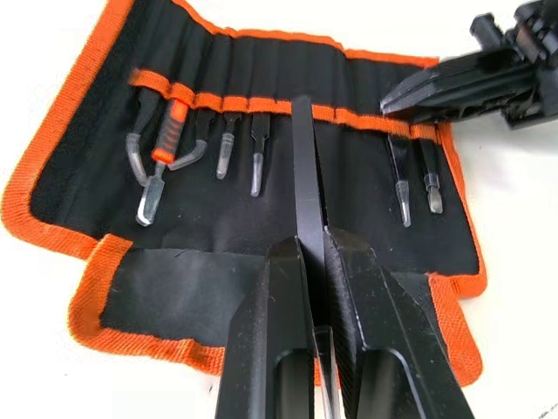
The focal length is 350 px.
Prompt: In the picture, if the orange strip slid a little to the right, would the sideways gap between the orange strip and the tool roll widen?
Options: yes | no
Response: yes

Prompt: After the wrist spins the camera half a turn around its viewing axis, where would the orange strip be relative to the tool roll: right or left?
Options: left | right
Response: left

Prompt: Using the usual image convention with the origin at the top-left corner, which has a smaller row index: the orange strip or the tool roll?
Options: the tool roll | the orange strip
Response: the tool roll

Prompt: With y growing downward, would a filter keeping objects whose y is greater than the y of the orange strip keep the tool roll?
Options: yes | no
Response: no

